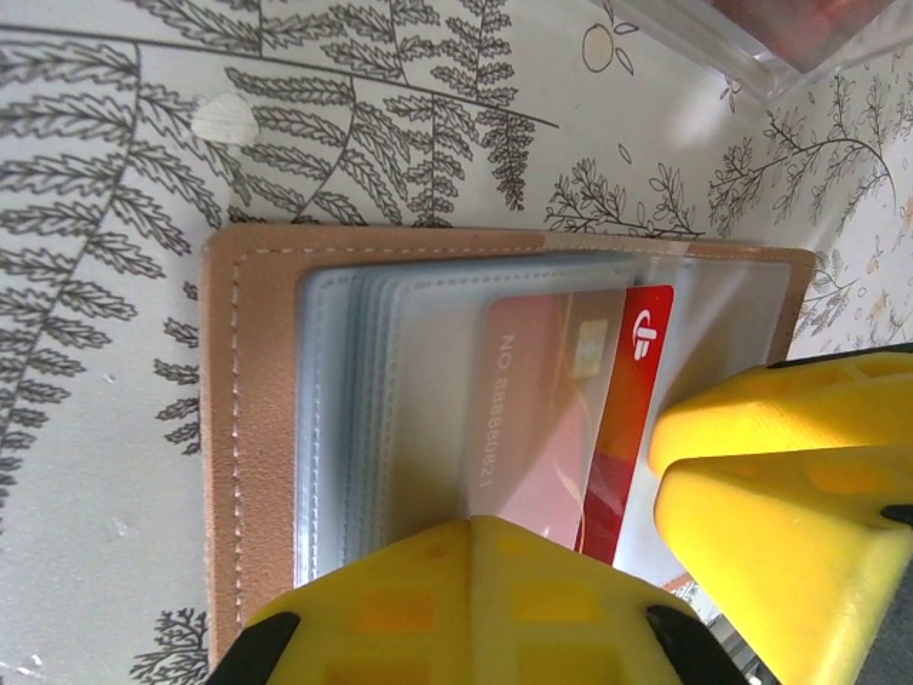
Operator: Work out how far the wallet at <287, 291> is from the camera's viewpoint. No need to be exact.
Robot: About 72 mm from the camera.
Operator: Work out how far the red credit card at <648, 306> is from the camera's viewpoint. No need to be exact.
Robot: About 109 mm from the camera.
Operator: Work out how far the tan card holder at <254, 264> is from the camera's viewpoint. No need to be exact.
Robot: About 69 mm from the camera.
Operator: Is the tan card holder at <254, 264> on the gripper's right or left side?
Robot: That's left.
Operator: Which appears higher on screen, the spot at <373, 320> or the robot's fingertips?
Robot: In the picture, the spot at <373, 320> appears higher than the robot's fingertips.
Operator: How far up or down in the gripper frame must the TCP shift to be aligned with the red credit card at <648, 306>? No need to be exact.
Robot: The red credit card at <648, 306> is 31 mm up.
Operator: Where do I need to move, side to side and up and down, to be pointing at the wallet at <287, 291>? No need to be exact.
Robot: 24 mm to the left and 46 mm up should do it.
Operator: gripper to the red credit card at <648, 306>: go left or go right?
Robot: Right!
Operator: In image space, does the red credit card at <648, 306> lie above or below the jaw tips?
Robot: In the photo, the red credit card at <648, 306> is above the jaw tips.
